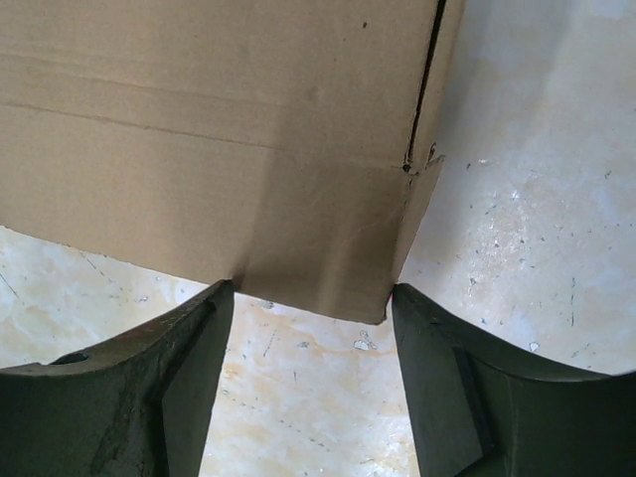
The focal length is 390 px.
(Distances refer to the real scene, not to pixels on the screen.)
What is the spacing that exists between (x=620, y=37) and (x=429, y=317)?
129 millimetres

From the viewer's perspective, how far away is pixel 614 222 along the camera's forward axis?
6.29 inches

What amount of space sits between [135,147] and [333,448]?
0.207 meters

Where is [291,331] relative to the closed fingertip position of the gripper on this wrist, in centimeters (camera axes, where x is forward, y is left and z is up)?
(7.2, 1.1, -3.1)

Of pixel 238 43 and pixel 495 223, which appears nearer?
pixel 238 43

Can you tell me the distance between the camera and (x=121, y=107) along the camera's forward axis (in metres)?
0.133

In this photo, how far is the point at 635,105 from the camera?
14.6 cm

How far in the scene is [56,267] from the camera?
0.256 meters

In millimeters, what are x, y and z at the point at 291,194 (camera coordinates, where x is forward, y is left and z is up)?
(124, 8, 15)

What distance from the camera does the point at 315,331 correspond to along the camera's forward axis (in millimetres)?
217

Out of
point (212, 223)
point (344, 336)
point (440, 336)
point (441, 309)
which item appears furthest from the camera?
point (344, 336)

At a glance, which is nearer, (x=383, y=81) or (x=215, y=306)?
(x=383, y=81)

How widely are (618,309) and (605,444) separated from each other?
6.26 inches

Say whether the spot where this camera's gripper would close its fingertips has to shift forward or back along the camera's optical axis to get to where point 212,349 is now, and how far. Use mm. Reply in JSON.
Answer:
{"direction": "back", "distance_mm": 26}

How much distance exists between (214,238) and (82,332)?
0.626 ft

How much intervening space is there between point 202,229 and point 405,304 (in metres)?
0.077

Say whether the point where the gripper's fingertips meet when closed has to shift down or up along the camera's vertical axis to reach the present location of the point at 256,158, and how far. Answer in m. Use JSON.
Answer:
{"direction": "up", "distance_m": 0.047}

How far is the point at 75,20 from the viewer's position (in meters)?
0.128

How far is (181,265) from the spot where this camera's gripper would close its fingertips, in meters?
0.051

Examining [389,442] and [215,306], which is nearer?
[215,306]

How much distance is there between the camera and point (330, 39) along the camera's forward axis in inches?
4.17

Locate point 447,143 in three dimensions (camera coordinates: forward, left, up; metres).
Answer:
(0.168, -0.056, 0.042)

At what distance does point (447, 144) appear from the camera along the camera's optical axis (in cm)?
16.8

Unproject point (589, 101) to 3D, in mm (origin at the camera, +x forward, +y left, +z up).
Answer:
(149, -105, 54)

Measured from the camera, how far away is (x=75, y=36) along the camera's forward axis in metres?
0.130

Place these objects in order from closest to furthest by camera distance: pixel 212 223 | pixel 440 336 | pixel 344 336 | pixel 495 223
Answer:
pixel 440 336, pixel 212 223, pixel 495 223, pixel 344 336

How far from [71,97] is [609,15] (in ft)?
0.644
